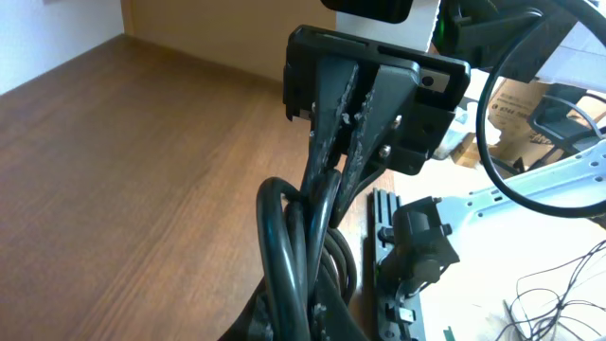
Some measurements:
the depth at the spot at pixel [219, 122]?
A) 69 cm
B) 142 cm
A
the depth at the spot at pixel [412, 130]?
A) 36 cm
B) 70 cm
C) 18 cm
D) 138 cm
C
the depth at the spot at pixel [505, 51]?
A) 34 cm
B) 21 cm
B
